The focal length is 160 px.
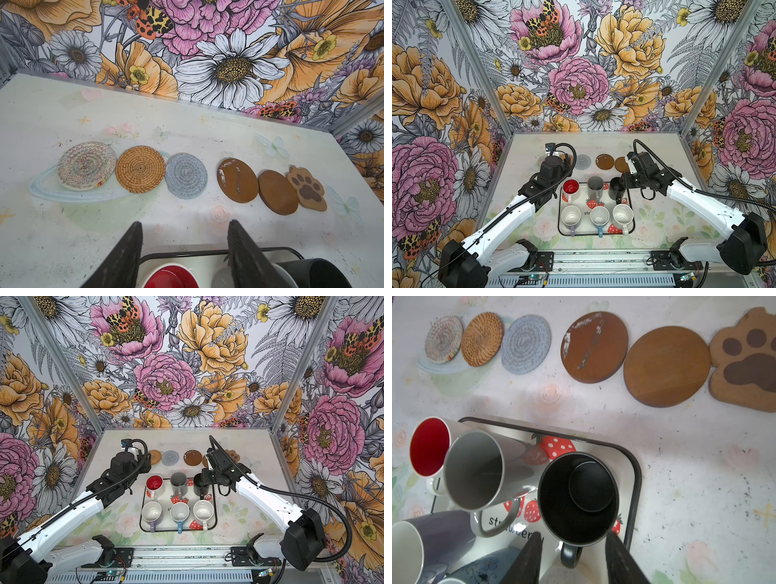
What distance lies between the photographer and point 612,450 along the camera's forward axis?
0.23m

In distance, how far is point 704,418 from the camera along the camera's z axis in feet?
0.76

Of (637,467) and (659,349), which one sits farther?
(659,349)

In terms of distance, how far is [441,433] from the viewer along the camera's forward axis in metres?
0.24

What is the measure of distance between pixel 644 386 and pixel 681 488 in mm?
141

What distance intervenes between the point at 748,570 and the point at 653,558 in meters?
0.10

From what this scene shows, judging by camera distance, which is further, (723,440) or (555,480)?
(723,440)

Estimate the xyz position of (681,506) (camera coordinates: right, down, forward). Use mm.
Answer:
(129, 84, 220)

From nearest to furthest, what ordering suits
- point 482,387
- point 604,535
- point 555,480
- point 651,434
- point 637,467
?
point 604,535, point 555,480, point 637,467, point 651,434, point 482,387

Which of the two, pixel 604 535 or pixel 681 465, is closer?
pixel 604 535

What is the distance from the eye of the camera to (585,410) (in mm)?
267

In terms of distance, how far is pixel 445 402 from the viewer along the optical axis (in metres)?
0.34

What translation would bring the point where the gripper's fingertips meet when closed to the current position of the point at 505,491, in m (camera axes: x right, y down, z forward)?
(-0.073, -0.006, 0.066)

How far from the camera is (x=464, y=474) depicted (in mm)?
185

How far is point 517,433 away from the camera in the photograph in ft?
0.91

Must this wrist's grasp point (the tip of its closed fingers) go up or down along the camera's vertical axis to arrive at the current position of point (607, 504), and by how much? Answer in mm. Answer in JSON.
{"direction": "down", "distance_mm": 29}

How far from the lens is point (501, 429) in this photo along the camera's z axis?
280 mm

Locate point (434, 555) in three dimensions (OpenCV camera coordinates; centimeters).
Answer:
(-20.4, 14.7, 19.9)

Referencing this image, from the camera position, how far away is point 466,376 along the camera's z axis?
33.3cm

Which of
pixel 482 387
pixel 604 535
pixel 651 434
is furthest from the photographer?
pixel 482 387

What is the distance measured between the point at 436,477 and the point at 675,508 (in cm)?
33.4

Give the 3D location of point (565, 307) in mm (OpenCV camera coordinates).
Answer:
(-35, -225, 305)

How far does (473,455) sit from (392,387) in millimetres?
418

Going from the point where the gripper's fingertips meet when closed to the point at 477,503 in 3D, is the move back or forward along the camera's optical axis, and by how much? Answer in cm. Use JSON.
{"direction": "forward", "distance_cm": 7.5}

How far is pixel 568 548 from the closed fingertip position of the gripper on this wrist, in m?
0.09

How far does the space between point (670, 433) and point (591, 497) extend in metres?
0.14

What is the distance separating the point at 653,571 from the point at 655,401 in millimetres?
216
